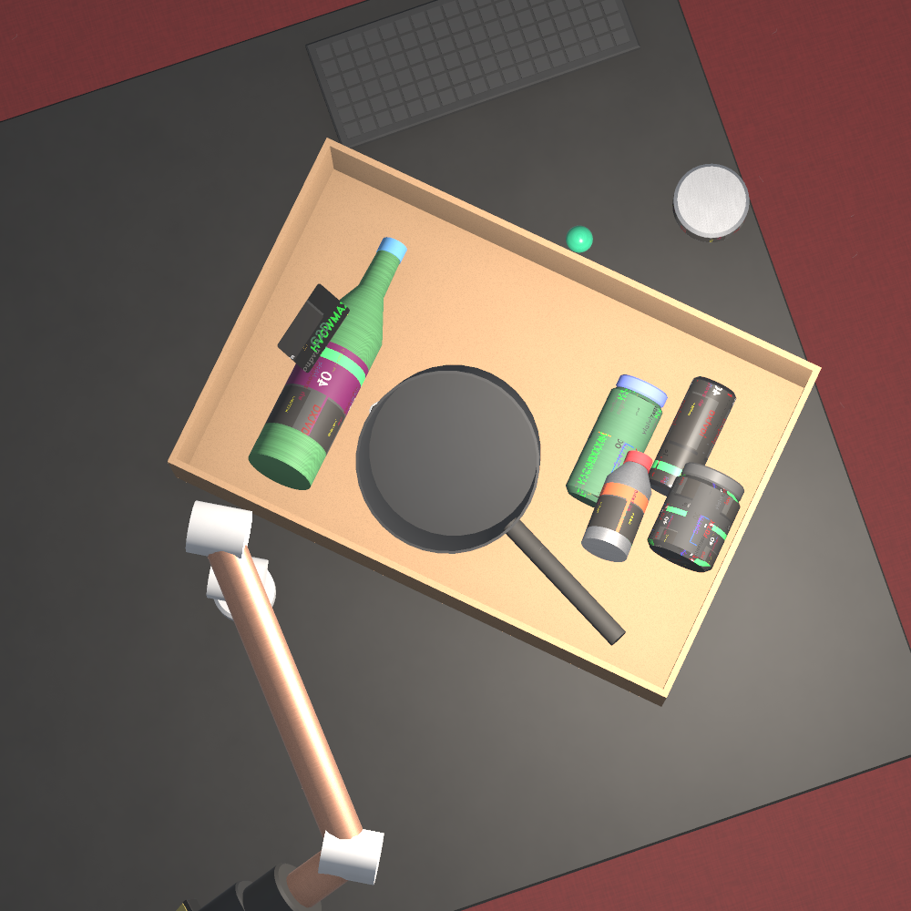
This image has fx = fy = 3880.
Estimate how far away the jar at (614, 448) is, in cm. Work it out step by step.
Physical size ~ 15.1 cm
Opposite edges: (587, 505), (646, 382)
Size in the image = sqrt((646 - 587)**2 + (505 - 382)**2) = 136 px
Depth = focal length * physical size / size in the image = 3880 * 15.1 / 136 = 430.8 cm
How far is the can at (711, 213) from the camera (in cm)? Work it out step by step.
Physical size ~ 8.8 cm
Opposite edges: (711, 164), (711, 241)
Size in the image = 241 - 164 = 77 px
Depth = focal length * physical size / size in the image = 3880 * 8.8 / 77 = 443.4 cm
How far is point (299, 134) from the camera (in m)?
4.406
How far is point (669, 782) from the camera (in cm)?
429.6
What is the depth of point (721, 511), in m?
4.226
